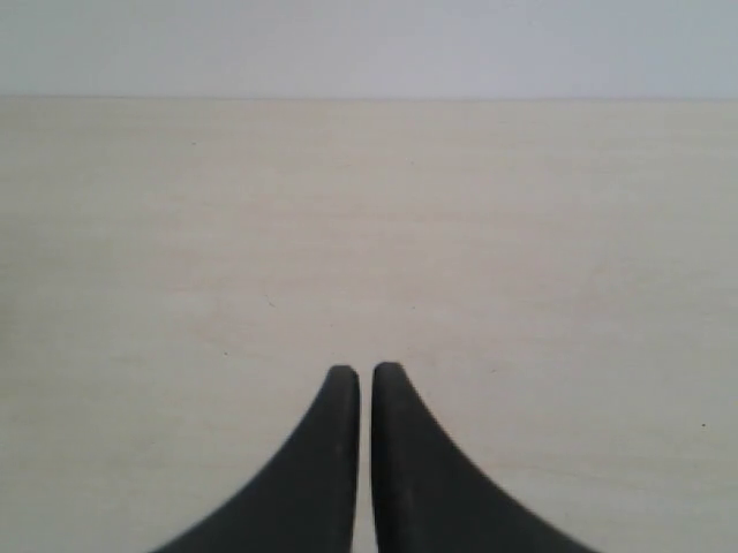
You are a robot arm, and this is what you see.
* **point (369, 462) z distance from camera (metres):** 0.11
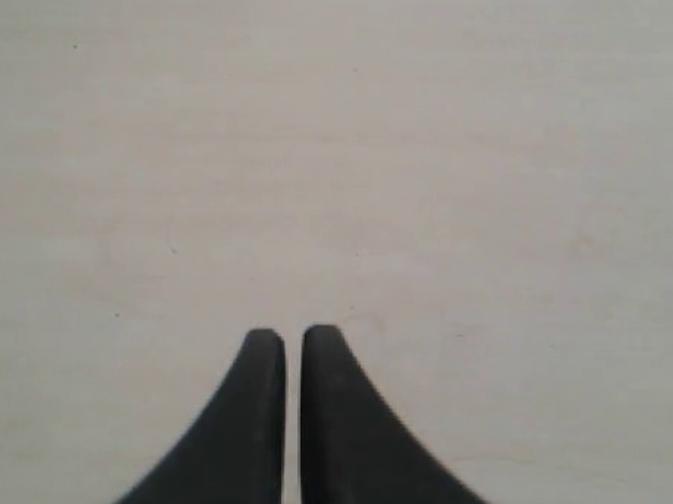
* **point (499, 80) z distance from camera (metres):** 0.51
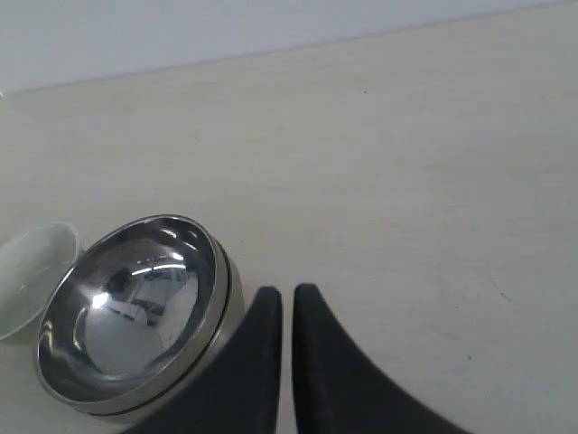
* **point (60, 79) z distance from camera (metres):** 0.82
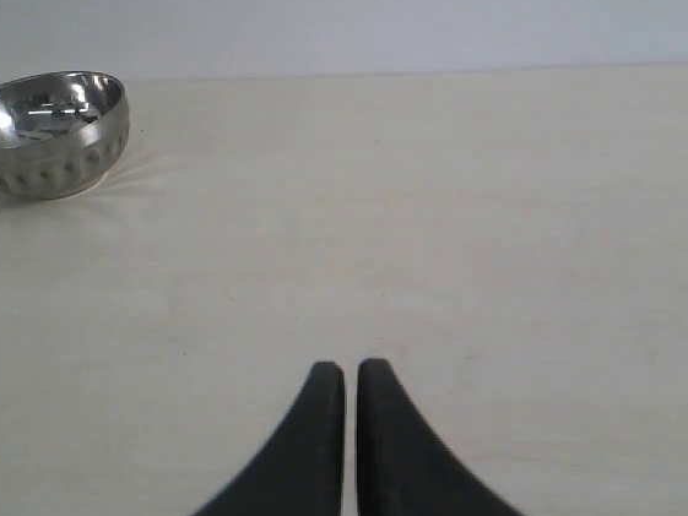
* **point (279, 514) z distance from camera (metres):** 0.07
